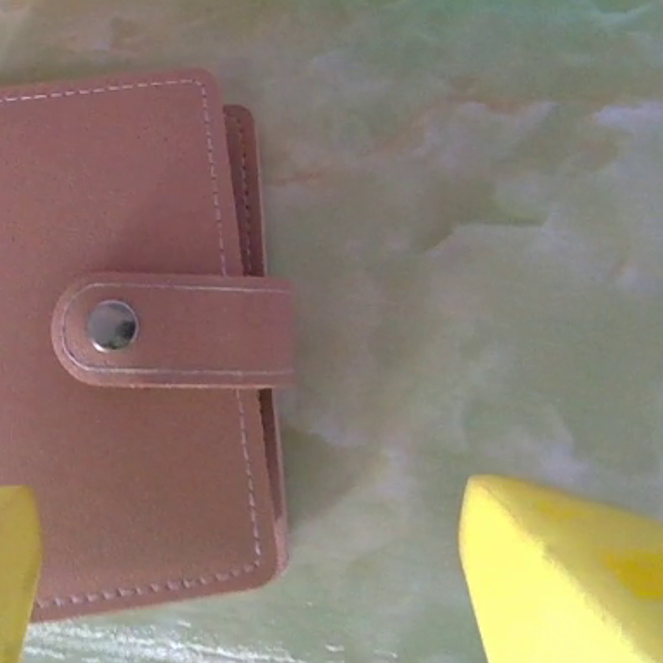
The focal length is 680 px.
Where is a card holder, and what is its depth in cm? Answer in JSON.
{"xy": [78, 354], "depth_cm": 12.7}
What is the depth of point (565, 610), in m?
0.07
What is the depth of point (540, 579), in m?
0.07
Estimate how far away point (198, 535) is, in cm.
12.8
